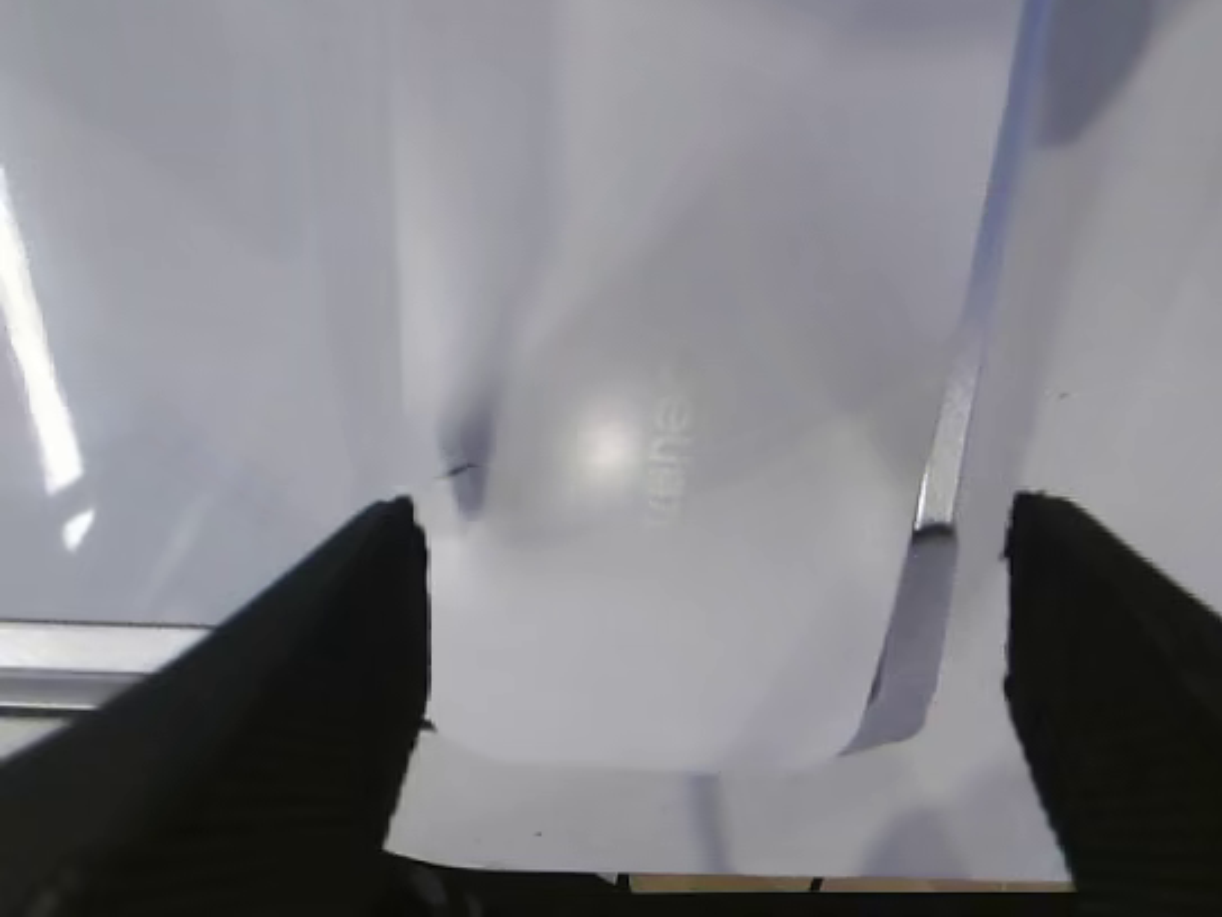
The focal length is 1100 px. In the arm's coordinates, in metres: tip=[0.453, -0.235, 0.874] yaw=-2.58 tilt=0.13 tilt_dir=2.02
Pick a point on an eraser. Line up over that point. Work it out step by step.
Eraser: at (719, 288)
Spot straight below the gripper: (713, 482)
Gap right in the image ≈ 0.000 m
Gap up in the image ≈ 0.026 m
Image right, in the arm's axes = (cos(yaw), sin(yaw)) = (cos(-2.58), sin(-2.58)) = (-0.846, -0.533)
Image up, in the arm's axes = (-sin(yaw), cos(yaw)) = (0.533, -0.846)
Move = gap right * image right + gap up * image up = 0.000 * (-0.846, -0.533) + 0.026 * (0.533, -0.846) = (0.014, -0.022) m
New position = tip + move = (0.453, -0.235) + (0.014, -0.022) = (0.467, -0.257) m
Length of the move = sqrt(0.014^2 + (-0.022)^2) = 0.026 m
Already lined up (within 0.02 m)? 0.026 >= 0.02, so no
